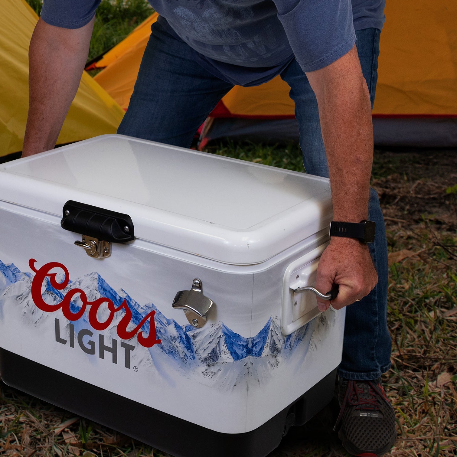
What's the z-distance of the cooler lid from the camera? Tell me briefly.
Roughly 1.72 m from the viewpoint.
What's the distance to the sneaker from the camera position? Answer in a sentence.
The depth is 1.85 m.
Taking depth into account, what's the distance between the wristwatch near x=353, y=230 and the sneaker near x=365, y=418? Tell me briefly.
~0.37 m
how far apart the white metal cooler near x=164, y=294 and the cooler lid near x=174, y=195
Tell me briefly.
Straight line: 0.16 m.
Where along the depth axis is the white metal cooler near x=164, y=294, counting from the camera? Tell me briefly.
About 1.66 m from the camera.
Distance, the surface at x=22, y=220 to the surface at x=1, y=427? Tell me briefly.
Straight line: 0.37 m.
